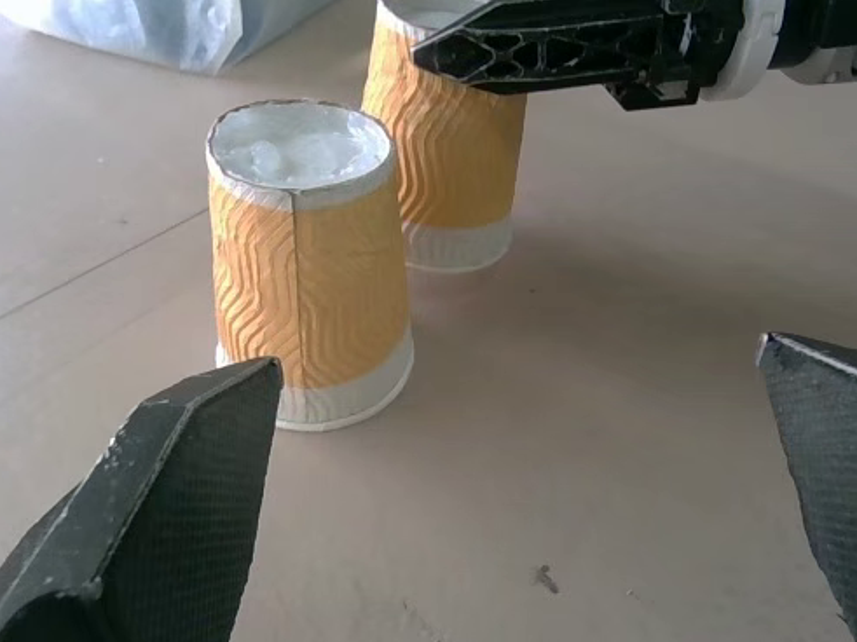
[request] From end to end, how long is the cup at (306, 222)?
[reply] Around 10.7 cm long.
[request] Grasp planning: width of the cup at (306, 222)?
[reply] 5.9 cm, roughly.
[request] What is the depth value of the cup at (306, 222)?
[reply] I'd say 19.3 cm.
